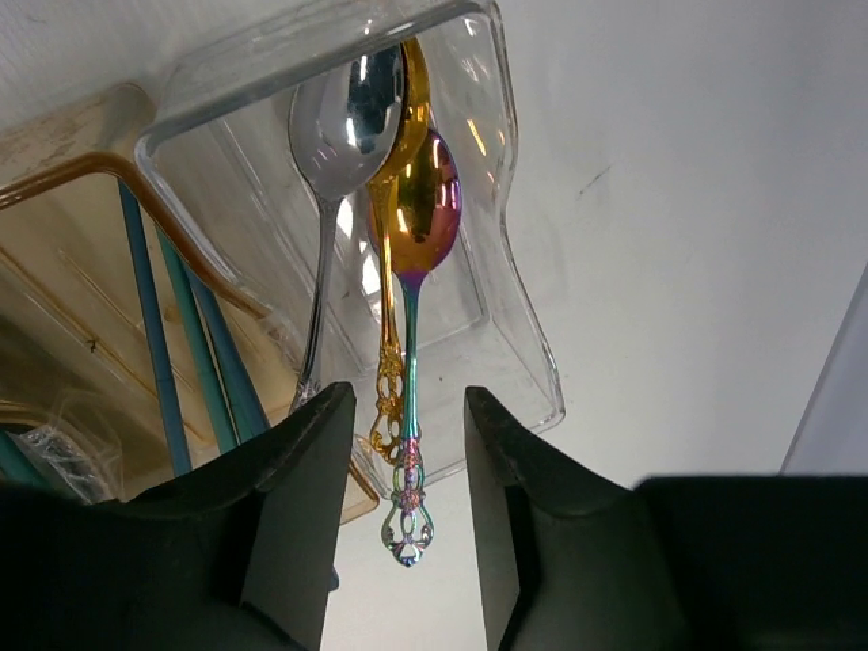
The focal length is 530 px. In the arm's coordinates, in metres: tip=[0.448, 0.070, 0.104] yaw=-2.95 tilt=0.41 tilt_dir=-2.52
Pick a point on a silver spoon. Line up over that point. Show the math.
Silver spoon: pixel (345, 111)
Where the gripper would land: (340, 253)
Error right in the image ≈ 0.002 m
Error up in the image ≈ 0.061 m
Image right, in the arm's axes = (cos(yaw), sin(yaw)) = (cos(-2.95), sin(-2.95)) = (-0.982, -0.190)
Image up, in the arm's axes = (-sin(yaw), cos(yaw)) = (0.190, -0.982)
Move = error right * image right + error up * image up = 0.002 * (-0.982, -0.190) + 0.061 * (0.190, -0.982) = (0.010, -0.060) m
Target = tip + move = (0.448, 0.070) + (0.010, -0.060) = (0.458, 0.010) m
Length of the move = sqrt(0.010^2 + (-0.060)^2) = 0.061 m
Already lined up (within 0.02 m)? 0.061 >= 0.02, so no
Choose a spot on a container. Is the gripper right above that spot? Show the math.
Container: pixel (214, 155)
Where the gripper would land: (340, 253)
Error right in the image ≈ -0.036 m
Error up in the image ≈ 0.047 m
Image right, in the arm's axes = (cos(yaw), sin(yaw)) = (cos(-2.95), sin(-2.95)) = (-0.982, -0.190)
Image up, in the arm's axes = (-sin(yaw), cos(yaw)) = (0.190, -0.982)
Move = error right * image right + error up * image up = -0.036 * (-0.982, -0.190) + 0.047 * (0.190, -0.982) = (0.044, -0.039) m
Target = tip + move = (0.448, 0.070) + (0.044, -0.039) = (0.492, 0.031) m
Length of the move = sqrt(0.044^2 + (-0.039)^2) = 0.059 m
Lined up (within 0.02 m)? 0.059 >= 0.02, so no
